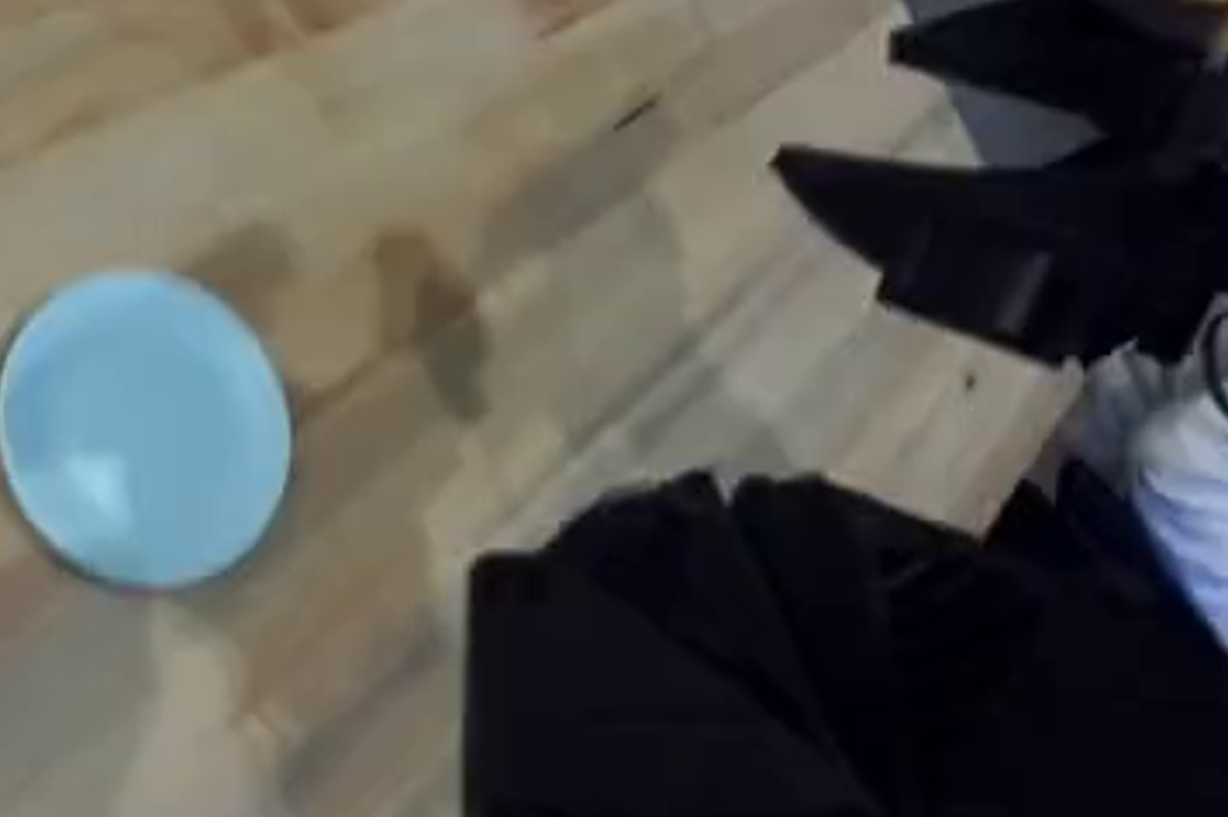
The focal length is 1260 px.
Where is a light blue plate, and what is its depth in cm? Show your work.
Pixel: (146, 432)
Edges: (143, 274), (143, 584)
Apparent size = 584 - 274 = 310 px
Physical size ≈ 11.5 cm
Depth = focal length × physical size / apparent size = 1260 × 11.5 / 310 = 46.7 cm
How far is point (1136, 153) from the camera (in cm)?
39.0
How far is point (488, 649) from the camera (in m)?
0.151
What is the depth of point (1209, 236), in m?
0.384
